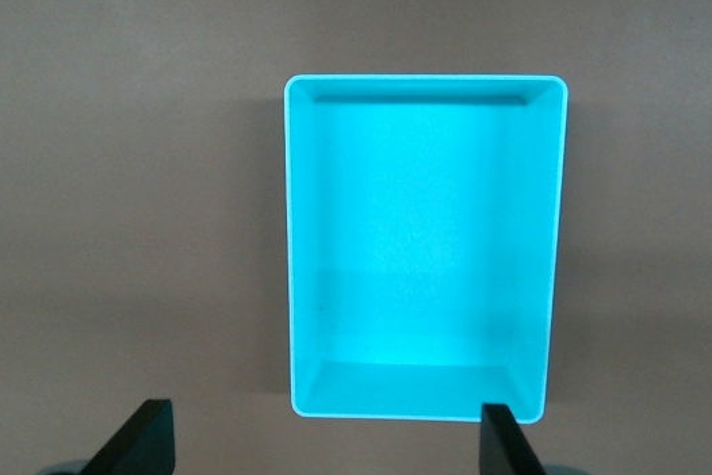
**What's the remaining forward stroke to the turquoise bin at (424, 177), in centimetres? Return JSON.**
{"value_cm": 40.1}

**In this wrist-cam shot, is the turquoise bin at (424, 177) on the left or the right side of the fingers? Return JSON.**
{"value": "right"}

